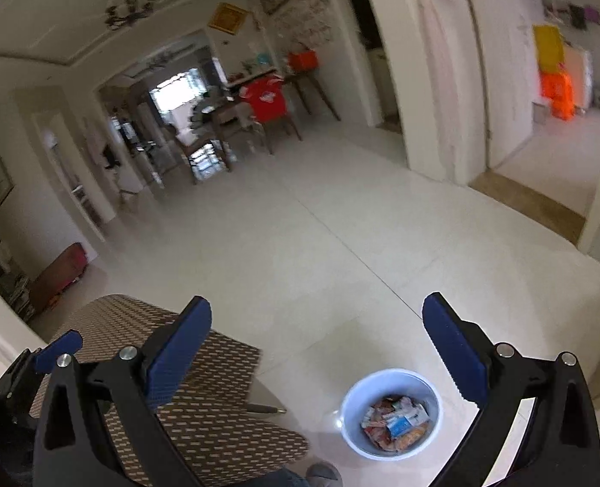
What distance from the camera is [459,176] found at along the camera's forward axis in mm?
1418

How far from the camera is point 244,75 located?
3.80 meters

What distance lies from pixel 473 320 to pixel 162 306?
5.766 feet

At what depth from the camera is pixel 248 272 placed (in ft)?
5.04

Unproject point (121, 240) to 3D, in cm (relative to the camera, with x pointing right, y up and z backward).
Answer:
(-219.3, -0.6, -272.0)

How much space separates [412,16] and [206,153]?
3449mm

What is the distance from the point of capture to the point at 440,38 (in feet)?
2.88

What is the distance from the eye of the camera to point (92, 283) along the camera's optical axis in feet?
7.30

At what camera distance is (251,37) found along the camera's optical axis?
11.364 ft

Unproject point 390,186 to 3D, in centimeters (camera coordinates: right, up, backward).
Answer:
(60.7, 38.4, -168.6)

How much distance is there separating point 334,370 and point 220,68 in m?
4.65

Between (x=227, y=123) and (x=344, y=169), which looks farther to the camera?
(x=227, y=123)

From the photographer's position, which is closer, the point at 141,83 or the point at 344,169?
the point at 344,169

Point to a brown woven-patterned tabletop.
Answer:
(196, 420)

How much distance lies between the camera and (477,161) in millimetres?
1364

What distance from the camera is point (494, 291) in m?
0.89

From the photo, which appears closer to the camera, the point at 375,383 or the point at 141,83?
the point at 375,383

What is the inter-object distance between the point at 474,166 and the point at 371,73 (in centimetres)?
157.2
